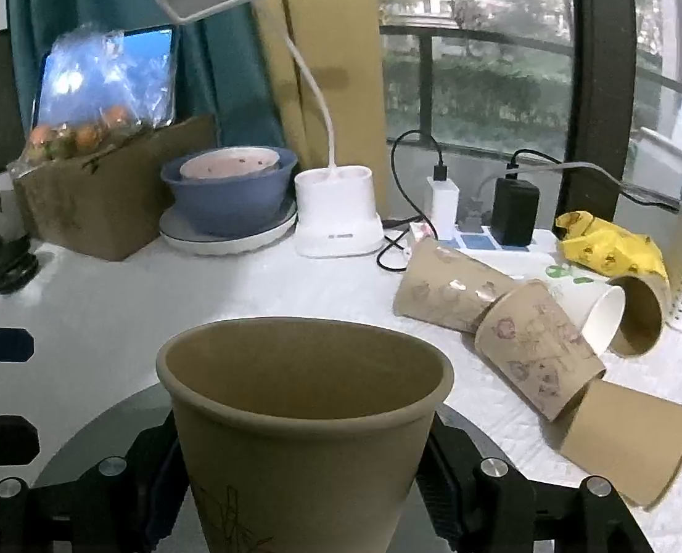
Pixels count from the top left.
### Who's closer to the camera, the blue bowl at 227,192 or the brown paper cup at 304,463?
brown paper cup

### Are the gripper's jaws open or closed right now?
open, around a cup

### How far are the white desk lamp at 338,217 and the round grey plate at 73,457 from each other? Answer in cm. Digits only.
35.6

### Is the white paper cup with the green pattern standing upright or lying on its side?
lying on its side

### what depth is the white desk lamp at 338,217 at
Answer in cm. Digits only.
43.2

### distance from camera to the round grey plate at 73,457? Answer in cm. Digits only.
18.3

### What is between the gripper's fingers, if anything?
a brown paper cup

